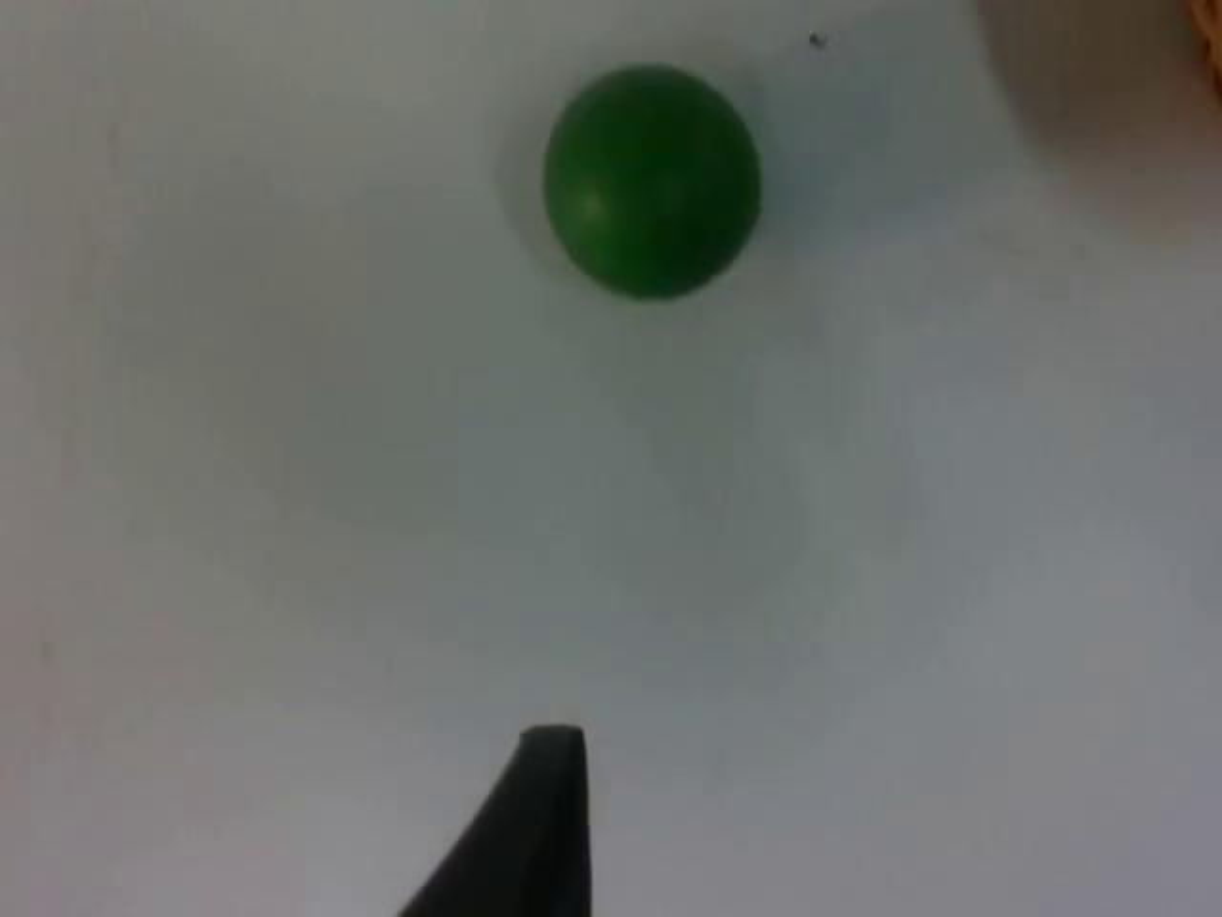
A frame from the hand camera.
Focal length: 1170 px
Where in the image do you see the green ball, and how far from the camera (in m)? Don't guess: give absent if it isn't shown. (655, 182), 0.21 meters
